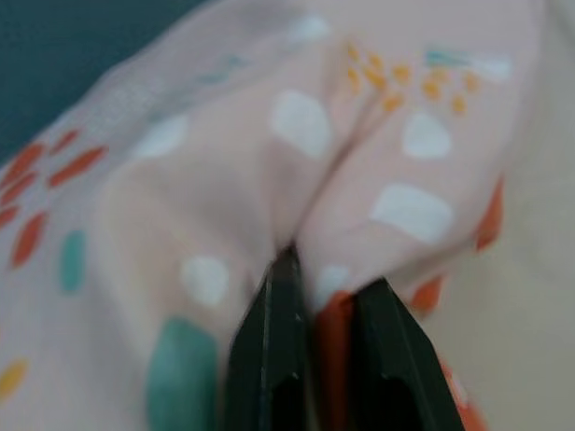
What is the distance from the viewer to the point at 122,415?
69 mm

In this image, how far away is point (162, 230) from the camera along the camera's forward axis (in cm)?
8.6

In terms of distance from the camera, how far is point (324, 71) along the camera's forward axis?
0.368ft

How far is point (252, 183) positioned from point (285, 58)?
0.04 m

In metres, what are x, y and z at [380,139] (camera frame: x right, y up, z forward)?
(0.026, 0.021, 0.104)

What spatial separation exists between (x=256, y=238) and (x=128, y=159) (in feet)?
0.12

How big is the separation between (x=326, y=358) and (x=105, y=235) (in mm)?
53

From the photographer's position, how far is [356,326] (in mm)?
72

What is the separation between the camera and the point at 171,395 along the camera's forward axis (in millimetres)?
69

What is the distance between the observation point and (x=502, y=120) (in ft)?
0.39

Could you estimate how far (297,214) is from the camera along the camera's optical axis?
0.10 meters

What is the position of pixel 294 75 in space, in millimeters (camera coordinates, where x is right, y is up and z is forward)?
(2, 41, 108)

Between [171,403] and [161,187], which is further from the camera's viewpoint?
[161,187]

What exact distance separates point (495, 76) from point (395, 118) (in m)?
0.05

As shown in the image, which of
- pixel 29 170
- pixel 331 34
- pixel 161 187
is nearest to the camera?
pixel 161 187

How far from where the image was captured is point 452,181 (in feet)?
0.32

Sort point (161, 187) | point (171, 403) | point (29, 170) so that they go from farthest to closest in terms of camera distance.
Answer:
point (29, 170) → point (161, 187) → point (171, 403)

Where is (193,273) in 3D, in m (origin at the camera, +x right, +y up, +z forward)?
(-0.021, -0.013, 0.084)

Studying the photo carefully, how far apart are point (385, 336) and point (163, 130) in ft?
0.23

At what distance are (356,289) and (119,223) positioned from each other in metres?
0.05

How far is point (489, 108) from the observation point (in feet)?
0.39

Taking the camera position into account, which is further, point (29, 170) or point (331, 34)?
point (29, 170)

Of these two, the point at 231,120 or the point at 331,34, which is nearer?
the point at 231,120
